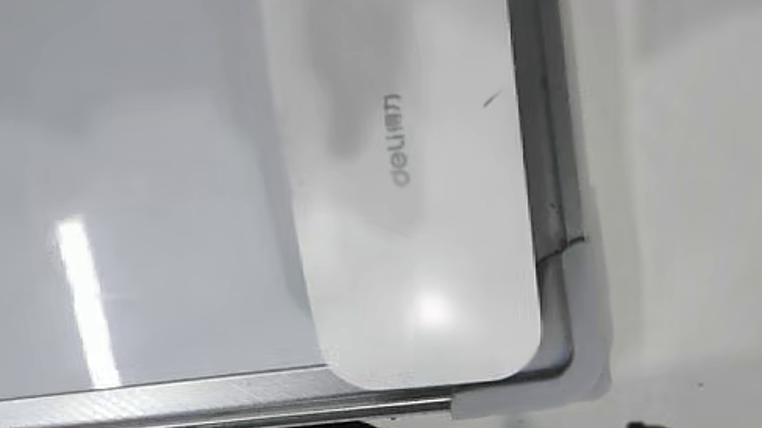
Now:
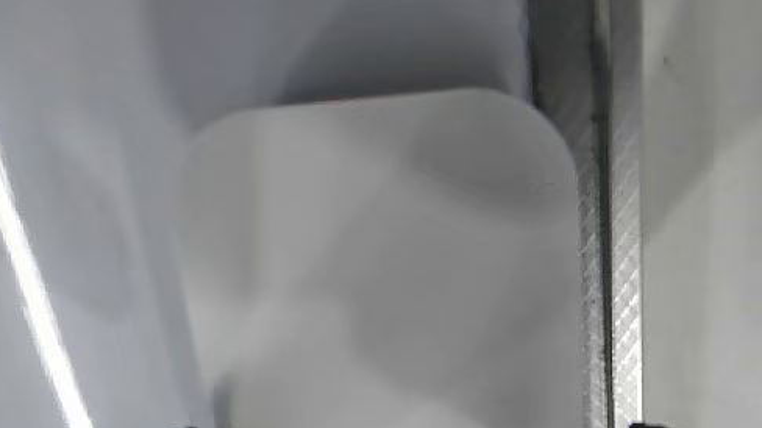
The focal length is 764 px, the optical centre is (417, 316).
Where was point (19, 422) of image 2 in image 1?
[142, 197]
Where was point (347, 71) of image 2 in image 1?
out of view
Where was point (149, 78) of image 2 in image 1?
out of view
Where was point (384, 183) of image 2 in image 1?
out of view
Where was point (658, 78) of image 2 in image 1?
out of view
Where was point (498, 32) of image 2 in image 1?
out of view
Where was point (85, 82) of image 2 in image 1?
out of view
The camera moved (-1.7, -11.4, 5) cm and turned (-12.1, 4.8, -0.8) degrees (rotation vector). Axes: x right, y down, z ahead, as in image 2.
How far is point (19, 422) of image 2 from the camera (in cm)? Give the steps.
Same point in image 1: (142, 197)
Lens distortion: small
With the camera's turn undone = (142, 197) rotated by (12.1, -4.8, 0.8) degrees = (51, 11)
Shift in y = 11 − 422 = -411 px
Pixels from centre = 11 − 316 = -305 px
Depth = (focal length × move down − pixels from centre × move ahead) / shift = (764 × (-11.4) − (-305) × 5) / (-411) = (-8709.6 − (-1525)) / (-411) = -7184.6 / (-411) = 17.5 cm
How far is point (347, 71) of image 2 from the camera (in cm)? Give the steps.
Same point in image 1: out of view, so can't triangulate
Depth ≈ 13.9 cm
